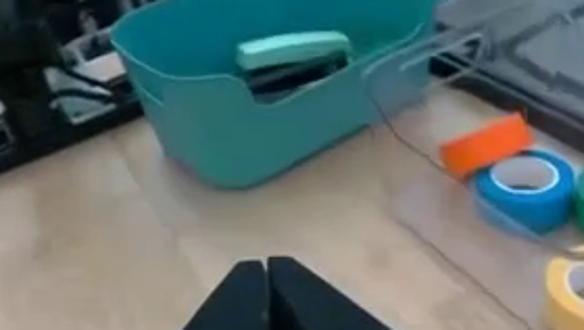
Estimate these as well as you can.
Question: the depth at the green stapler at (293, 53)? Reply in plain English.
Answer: 66.7 centimetres or so.

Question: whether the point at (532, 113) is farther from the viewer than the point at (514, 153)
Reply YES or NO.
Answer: YES

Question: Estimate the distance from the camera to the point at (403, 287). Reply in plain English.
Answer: 46.2 centimetres or so.

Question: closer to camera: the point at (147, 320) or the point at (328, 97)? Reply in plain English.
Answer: Should be the point at (147, 320).

